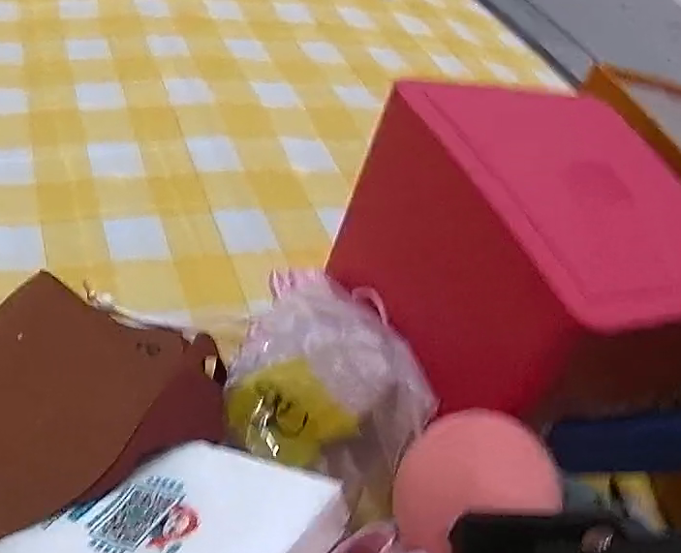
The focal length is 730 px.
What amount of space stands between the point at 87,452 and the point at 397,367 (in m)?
0.105

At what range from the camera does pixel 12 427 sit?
22.2 centimetres

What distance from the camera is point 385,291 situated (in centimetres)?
26.2

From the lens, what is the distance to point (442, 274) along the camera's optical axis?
0.232 metres

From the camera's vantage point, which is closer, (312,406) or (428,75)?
(312,406)

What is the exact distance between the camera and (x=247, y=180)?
0.367 meters

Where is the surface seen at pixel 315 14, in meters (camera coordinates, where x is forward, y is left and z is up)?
(0.540, 0.013, 0.206)

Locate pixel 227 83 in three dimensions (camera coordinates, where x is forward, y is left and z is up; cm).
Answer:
(43.1, 6.5, 12.0)

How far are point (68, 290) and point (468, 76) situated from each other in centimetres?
36.7

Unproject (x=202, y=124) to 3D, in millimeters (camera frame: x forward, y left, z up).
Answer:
(392, 73, 86)

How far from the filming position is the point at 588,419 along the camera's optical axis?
20.1cm

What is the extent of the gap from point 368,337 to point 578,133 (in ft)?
0.373

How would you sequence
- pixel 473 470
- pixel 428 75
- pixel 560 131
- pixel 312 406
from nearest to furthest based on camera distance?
pixel 473 470, pixel 312 406, pixel 560 131, pixel 428 75

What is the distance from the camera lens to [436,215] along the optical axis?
232 millimetres

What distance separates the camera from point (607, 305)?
0.638ft

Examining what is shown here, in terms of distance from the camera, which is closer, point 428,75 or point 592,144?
point 592,144

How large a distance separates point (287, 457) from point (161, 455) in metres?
0.039

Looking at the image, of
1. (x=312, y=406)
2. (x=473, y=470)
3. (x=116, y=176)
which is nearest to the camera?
(x=473, y=470)

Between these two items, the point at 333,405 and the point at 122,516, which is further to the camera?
the point at 333,405

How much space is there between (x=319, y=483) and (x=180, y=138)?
24.4 centimetres

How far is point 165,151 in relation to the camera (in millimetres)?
367

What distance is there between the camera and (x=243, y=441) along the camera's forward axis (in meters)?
0.222
